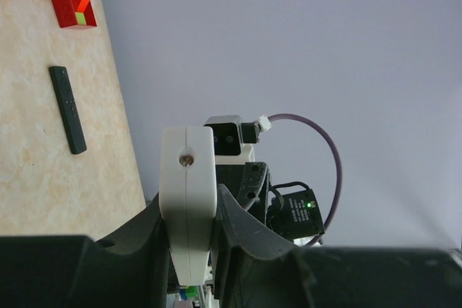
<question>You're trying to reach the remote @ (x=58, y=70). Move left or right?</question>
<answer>I'm going with left.</answer>
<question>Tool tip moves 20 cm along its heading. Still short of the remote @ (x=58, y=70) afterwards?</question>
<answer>Yes</answer>
